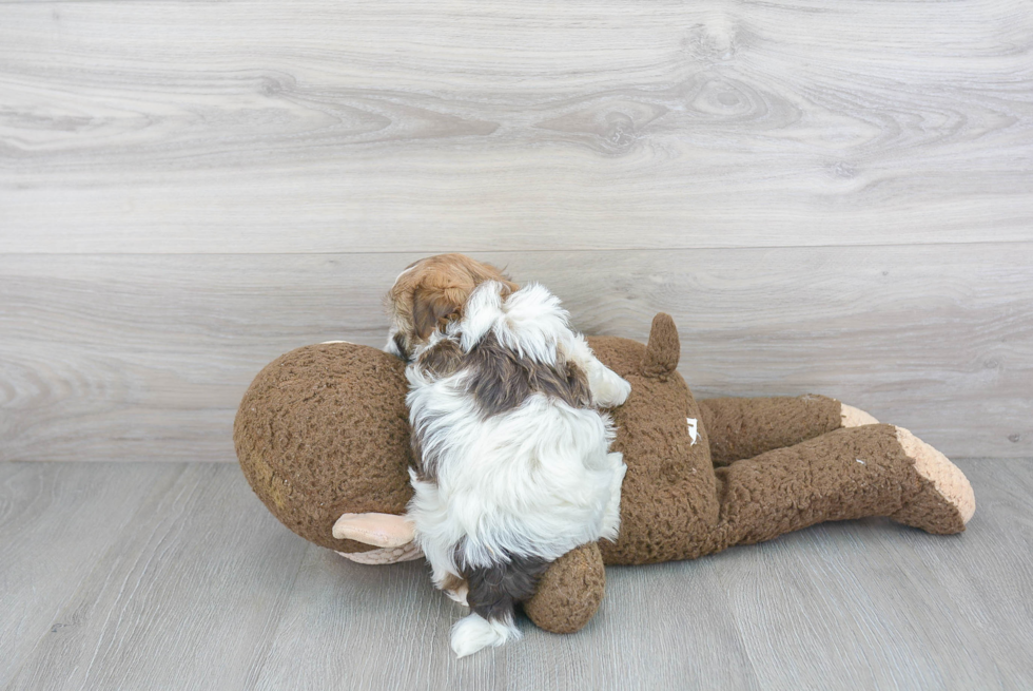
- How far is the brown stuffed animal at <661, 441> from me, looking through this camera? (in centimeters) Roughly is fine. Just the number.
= 79
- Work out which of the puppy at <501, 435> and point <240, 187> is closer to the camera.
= puppy at <501, 435>
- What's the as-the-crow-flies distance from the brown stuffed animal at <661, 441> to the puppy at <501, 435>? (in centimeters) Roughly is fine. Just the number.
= 15
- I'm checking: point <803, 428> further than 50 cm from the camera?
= Yes.
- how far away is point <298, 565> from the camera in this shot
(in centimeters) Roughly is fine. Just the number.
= 82
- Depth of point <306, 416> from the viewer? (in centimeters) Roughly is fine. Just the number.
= 74
